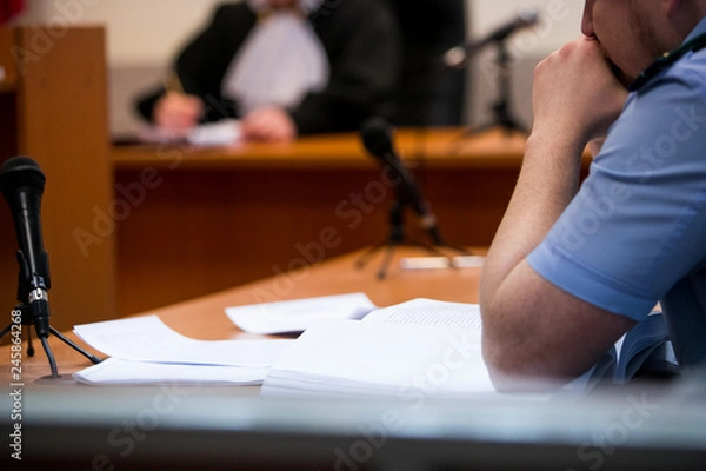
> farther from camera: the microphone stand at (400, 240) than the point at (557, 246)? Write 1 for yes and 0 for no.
1
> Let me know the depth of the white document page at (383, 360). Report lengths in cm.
148.9 cm
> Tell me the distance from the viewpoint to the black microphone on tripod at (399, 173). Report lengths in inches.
85.5 in
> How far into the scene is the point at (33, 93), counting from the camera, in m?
2.357 m
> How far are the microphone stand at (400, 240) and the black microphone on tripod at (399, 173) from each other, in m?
0.130 m
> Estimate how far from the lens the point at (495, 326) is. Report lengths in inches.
55.8 in
